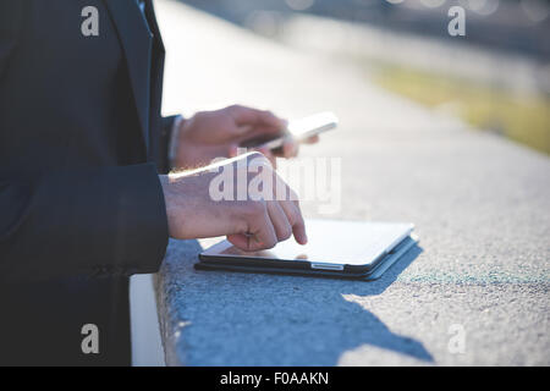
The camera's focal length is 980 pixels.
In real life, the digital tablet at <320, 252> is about 7.8 inches long.
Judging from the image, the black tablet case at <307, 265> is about 7.7 inches long.
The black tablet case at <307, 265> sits 33.2 inches from the camera.
